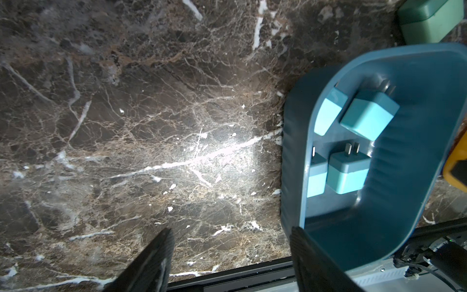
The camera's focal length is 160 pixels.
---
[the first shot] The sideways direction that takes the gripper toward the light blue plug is right.
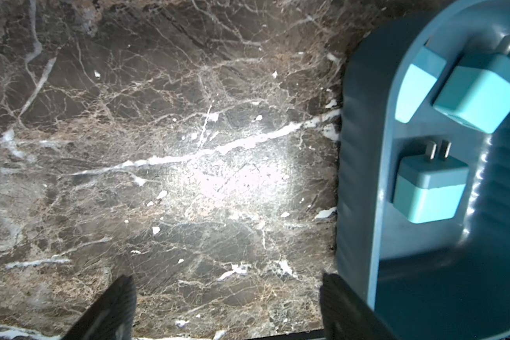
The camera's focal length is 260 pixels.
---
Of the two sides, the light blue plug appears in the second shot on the right.
